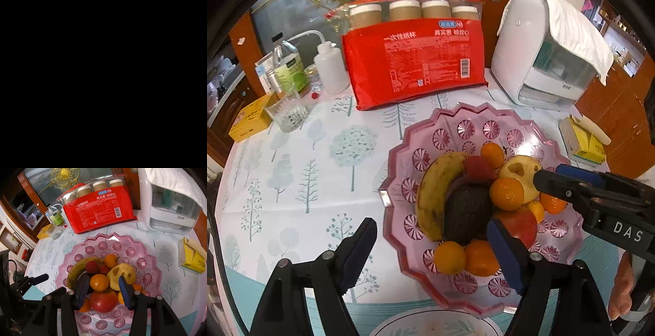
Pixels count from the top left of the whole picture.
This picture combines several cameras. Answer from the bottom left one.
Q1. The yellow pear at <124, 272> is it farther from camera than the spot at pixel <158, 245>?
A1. nope

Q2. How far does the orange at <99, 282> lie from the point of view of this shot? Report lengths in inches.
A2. 6.3 inches

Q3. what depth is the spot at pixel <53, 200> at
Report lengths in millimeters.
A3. 382 millimeters

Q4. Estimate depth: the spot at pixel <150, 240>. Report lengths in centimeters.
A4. 25.2 centimeters

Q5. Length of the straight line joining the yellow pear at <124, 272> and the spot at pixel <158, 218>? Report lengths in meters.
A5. 0.209 meters

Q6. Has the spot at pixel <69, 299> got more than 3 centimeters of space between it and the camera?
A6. yep

